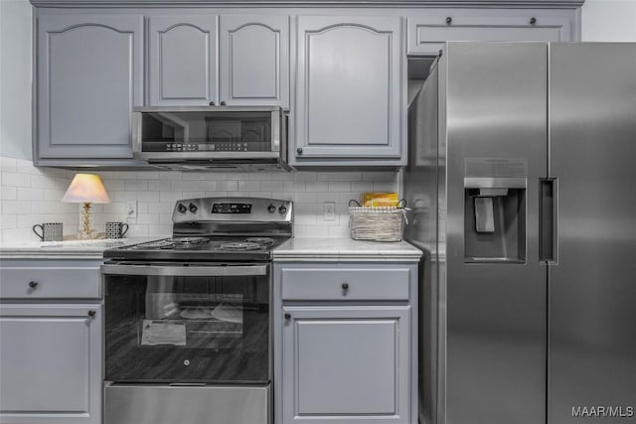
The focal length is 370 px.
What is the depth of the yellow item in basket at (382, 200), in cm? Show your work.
Endpoints: (361, 199), (399, 199)
Actual span ≈ 22.3 cm
Span in the image = 399 − 361 = 38 px
Depth = focal length × actual span / span in the image = 370 × 22.3 / 38 = 217.1 cm
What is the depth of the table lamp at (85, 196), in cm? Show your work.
Endpoints: (86, 173), (86, 239)
Actual span ≈ 37.4 cm
Span in the image = 239 − 173 = 66 px
Depth = focal length × actual span / span in the image = 370 × 37.4 / 66 = 209.7 cm
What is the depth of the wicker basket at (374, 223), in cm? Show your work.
Endpoints: (348, 220), (407, 220)
Actual span ≈ 32.0 cm
Span in the image = 407 − 348 = 59 px
Depth = focal length × actual span / span in the image = 370 × 32.0 / 59 = 200.7 cm
